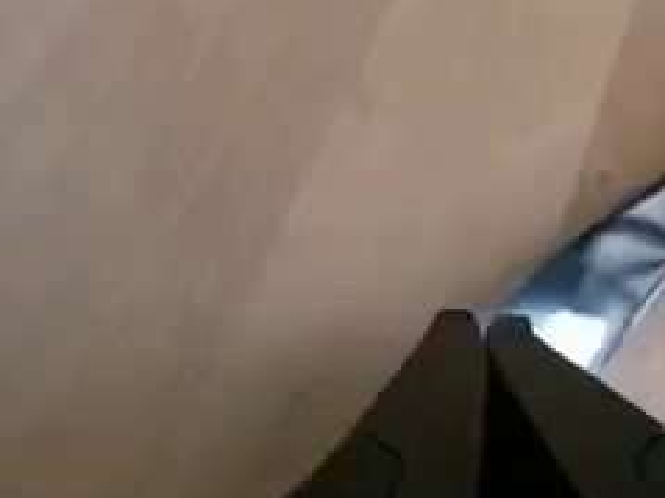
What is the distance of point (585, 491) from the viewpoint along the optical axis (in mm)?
64

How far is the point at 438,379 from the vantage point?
8.2 cm

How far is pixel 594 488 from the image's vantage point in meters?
0.07

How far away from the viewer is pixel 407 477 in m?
0.07

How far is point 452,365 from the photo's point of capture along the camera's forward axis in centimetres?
8.6

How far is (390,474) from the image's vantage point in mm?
65
